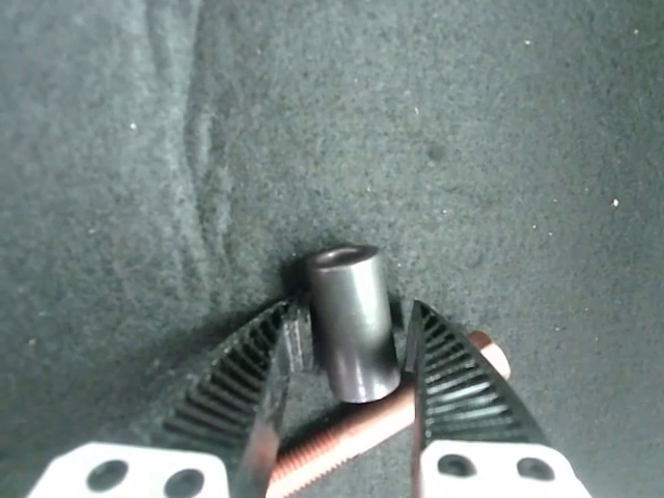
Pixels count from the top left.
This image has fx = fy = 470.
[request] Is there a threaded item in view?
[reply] Yes, a copper-coloured threaded rod or bolt is in view.
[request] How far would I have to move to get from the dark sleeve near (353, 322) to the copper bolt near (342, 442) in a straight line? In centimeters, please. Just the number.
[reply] 4.2
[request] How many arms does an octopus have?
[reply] Eight arms
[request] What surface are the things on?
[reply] Dark, felt-like fabric
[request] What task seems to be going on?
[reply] The gripper seems to be picking up or placing a dark metal cylinder.
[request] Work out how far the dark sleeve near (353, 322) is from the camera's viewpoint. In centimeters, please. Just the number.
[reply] 12.0
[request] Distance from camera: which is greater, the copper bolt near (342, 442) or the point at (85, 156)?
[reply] copper bolt near (342, 442)
